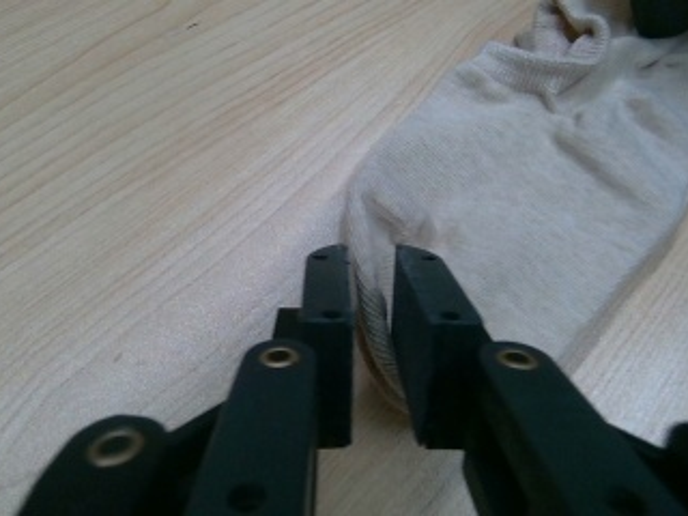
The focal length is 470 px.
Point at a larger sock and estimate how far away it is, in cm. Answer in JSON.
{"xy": [534, 175], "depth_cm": 16.1}
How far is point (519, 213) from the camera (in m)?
0.150
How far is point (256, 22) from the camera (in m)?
0.205
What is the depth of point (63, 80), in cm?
18.2
